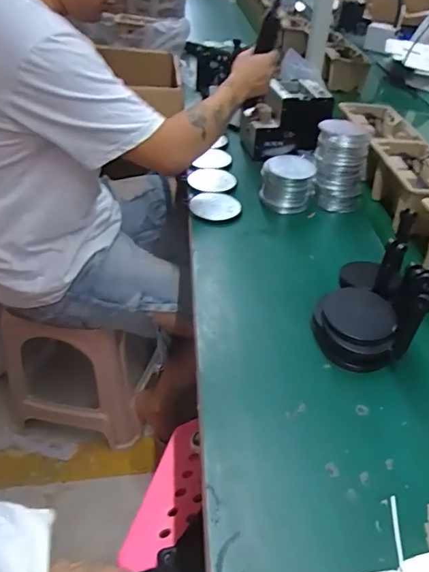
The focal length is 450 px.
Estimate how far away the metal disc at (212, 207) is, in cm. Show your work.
Edges: (188, 206), (241, 209)
True size ≈ 10.1 cm
Size in pixels = √((241 − 188)² + (209 − 206)²) = 53 px
Depth = focal length × true size ÷ size in pixels = 450 × 10.1 ÷ 53 = 85.8 cm
